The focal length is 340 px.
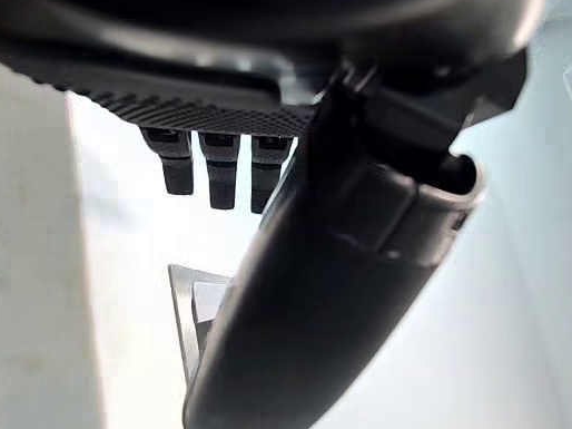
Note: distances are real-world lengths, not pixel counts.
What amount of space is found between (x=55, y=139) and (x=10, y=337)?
0.183 ft

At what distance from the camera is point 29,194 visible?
95mm

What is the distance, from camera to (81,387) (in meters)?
0.084

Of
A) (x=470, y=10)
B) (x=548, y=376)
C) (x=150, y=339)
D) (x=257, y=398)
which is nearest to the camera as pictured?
(x=470, y=10)

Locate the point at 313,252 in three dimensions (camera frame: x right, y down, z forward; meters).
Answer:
(0.005, 0.007, 0.062)

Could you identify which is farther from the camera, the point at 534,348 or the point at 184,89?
the point at 534,348

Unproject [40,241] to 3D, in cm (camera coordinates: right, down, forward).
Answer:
(-7.0, 0.8, 9.4)

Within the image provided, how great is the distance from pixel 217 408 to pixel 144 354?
37mm

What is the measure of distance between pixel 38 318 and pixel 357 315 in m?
0.085

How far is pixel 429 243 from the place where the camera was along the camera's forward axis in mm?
61

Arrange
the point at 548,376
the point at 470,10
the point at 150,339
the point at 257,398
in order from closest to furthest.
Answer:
the point at 470,10, the point at 257,398, the point at 150,339, the point at 548,376

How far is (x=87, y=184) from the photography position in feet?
0.324

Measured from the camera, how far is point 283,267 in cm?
6.4

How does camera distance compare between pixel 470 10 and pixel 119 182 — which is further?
pixel 119 182

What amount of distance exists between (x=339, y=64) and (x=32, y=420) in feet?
0.362

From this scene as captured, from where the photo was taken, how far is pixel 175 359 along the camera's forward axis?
123mm

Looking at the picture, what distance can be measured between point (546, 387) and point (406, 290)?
1611 mm

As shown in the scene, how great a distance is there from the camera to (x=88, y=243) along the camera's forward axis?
9.5cm

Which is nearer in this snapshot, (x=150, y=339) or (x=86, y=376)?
(x=86, y=376)

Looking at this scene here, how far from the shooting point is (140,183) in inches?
6.00

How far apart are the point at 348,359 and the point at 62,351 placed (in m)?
0.074

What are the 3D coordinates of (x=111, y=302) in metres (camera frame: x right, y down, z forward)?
(-0.052, 0.026, 0.097)

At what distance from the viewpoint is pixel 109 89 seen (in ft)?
0.199
